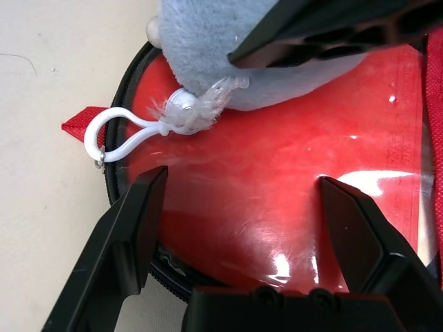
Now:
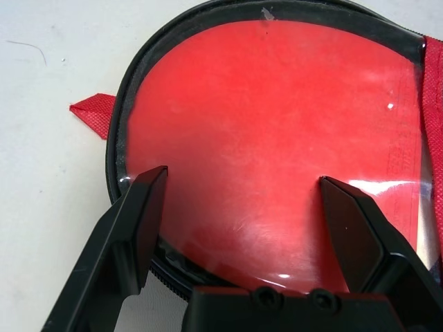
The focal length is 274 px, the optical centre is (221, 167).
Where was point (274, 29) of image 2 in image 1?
hidden
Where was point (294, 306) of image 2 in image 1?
on the gripper
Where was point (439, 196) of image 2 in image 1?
[440, 193]
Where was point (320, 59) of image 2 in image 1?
hidden
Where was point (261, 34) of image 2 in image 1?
hidden
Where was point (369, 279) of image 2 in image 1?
on the gripper
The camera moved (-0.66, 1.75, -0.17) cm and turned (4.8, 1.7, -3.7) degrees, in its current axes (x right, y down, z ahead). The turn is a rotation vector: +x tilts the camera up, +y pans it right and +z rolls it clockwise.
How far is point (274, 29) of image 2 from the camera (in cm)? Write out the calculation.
In image 1: hidden, so can't triangulate
Depth by eye ~ 16.5 cm
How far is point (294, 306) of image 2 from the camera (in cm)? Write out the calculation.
In image 1: it moves with the camera, so can't triangulate
Depth by eye ~ 5.9 cm
